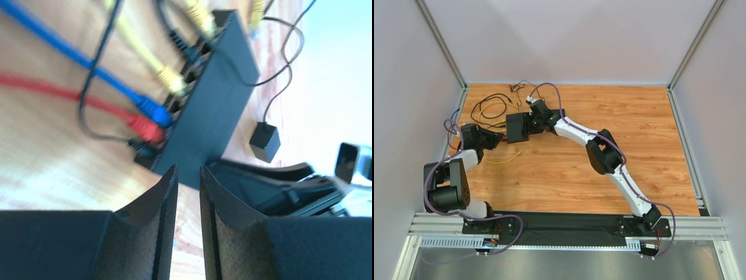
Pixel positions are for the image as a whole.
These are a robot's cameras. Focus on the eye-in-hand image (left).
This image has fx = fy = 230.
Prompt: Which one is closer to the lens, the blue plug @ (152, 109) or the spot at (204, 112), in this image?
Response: blue plug @ (152, 109)

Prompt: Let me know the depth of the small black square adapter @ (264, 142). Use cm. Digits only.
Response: 37.2

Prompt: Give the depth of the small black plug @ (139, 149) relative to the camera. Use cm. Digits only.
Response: 17.2

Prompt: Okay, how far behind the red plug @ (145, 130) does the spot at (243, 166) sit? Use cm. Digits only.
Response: 9.5

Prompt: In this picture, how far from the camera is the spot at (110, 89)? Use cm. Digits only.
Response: 15.4

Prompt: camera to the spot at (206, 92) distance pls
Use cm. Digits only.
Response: 20.0

